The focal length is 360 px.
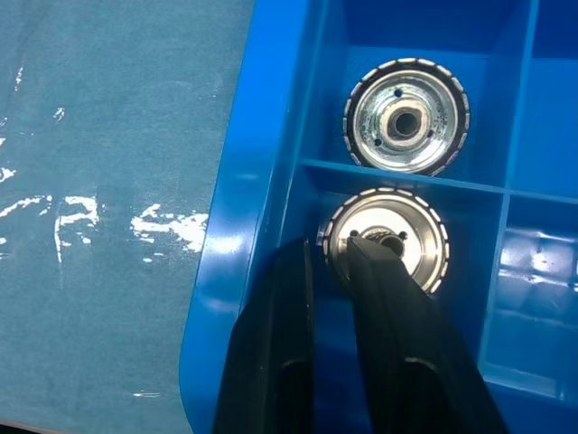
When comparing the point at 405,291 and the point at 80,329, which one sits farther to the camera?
the point at 80,329

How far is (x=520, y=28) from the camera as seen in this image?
107 mm

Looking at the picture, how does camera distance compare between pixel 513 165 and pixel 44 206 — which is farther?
pixel 44 206

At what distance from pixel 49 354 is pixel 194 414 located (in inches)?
5.37

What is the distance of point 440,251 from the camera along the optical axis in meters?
0.113

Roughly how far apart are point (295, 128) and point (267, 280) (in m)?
0.041

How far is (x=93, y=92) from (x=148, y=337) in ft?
0.447

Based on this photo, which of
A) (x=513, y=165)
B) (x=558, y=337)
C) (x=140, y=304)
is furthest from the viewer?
(x=140, y=304)

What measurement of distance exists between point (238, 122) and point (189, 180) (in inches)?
3.52

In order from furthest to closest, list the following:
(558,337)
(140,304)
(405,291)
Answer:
(140,304), (558,337), (405,291)

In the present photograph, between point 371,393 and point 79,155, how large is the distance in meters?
0.190

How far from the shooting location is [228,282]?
0.085 m

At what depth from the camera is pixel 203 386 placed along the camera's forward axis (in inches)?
3.32

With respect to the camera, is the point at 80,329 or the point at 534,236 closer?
the point at 534,236

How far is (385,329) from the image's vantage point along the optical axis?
0.215ft

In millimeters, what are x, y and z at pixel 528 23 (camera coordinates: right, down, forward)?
(69, -57, 101)

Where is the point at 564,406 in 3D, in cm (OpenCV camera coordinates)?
(10.0, 6.8, 12.7)

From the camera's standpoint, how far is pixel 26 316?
7.20 inches

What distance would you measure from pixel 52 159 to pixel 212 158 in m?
0.098

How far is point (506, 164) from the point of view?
9.7 cm

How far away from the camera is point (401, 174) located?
103 millimetres

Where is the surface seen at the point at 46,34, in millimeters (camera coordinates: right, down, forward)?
(-145, -111, 206)

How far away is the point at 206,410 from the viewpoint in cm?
8.4
